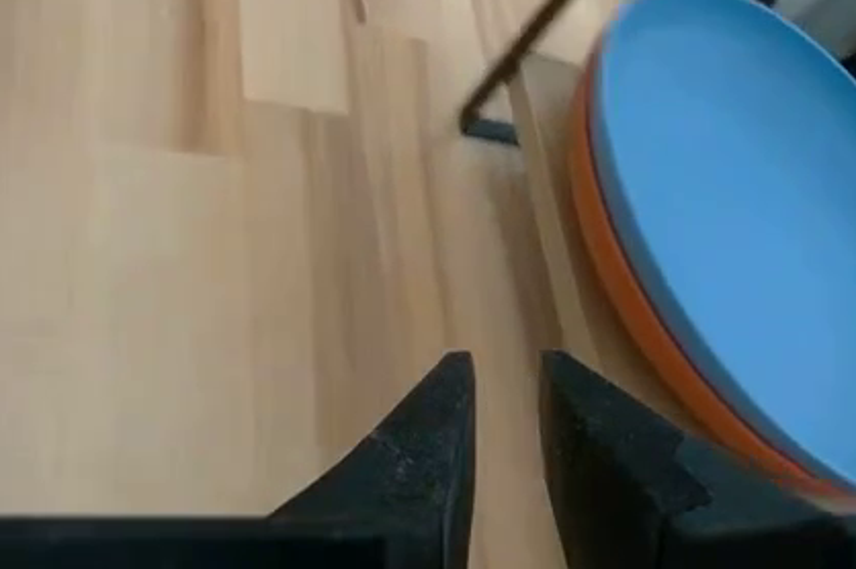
Would the gripper still be short of the light blue plate seen at (783, 238) after advancing 9 inches in the direction it points? Return JSON.
=> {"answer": false}
whats the distance gripper tips -> the orange plate seen at (660, 359)
I need it in inches. Return JSON.
=> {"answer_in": 3.5}
Where does the light blue plate seen at (783, 238) sit laterally compared with the fingertips, in inches? Return JSON. Use signs: + is right.
=> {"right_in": 4.7}
